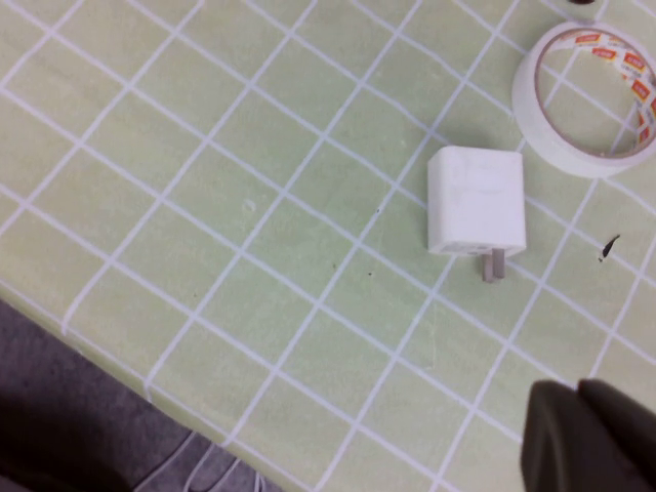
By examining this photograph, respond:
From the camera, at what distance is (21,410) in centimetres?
104.2

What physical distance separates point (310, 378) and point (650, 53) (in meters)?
0.323

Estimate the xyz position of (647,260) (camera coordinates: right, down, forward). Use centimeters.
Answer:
(20.0, 0.0, 39.0)

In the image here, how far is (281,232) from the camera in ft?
1.140

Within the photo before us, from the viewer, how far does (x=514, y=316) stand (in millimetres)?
363

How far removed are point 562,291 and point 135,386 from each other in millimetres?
249

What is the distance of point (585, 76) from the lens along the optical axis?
414 mm

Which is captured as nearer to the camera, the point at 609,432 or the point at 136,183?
the point at 609,432

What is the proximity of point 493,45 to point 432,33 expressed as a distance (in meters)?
0.042

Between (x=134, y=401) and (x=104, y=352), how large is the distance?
809mm

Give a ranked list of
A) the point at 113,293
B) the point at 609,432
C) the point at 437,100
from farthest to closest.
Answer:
the point at 437,100 > the point at 113,293 > the point at 609,432

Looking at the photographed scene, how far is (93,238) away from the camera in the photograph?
32.7 cm

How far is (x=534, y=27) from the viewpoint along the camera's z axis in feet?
1.355

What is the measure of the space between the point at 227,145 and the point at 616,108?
25.7 cm

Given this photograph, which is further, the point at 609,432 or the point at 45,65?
the point at 45,65

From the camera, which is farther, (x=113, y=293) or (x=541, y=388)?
(x=113, y=293)

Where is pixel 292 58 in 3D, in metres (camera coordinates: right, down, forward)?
(-0.020, -0.120, 0.371)

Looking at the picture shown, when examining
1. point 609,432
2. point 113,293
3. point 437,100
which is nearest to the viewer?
point 609,432

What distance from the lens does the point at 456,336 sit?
1.160 feet

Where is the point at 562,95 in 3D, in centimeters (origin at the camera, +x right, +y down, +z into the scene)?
(15.3, -10.7, 40.7)

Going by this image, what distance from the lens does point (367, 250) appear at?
1.163ft

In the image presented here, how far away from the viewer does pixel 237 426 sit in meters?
0.322

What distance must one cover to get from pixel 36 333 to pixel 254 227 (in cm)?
86.8
